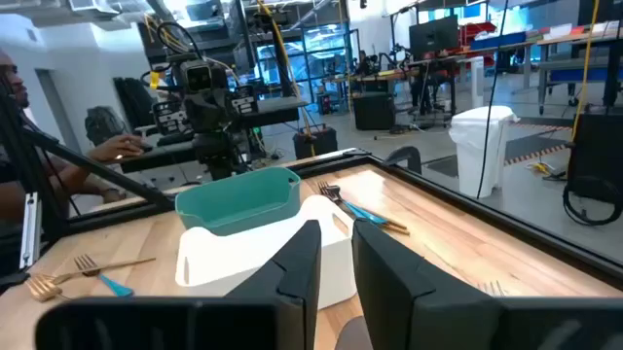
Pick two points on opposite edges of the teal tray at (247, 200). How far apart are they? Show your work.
True span ≈ 18.7 cm
Edges: (181, 219), (299, 187)
Span in the image = √((299 - 181)² + (219 - 187)²) = 122 px
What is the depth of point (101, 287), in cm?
45.7
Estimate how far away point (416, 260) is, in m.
0.07
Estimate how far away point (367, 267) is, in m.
0.09
